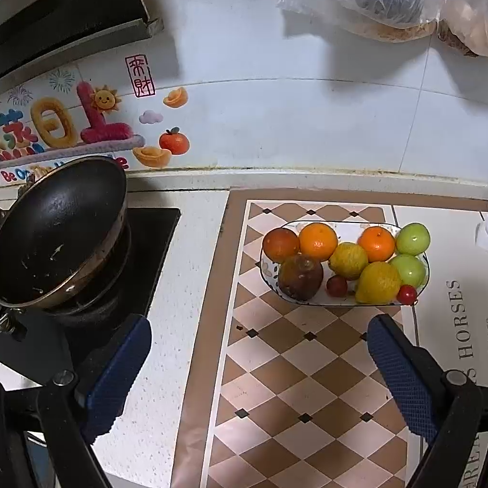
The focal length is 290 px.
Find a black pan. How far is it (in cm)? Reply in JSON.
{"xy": [54, 239], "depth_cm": 46.8}
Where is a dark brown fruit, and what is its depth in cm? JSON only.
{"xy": [299, 279], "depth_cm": 39.5}
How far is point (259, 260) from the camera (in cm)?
48.9
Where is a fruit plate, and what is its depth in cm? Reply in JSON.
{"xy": [347, 231], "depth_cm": 48.9}
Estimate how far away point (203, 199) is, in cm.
59.1
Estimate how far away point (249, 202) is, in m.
0.576
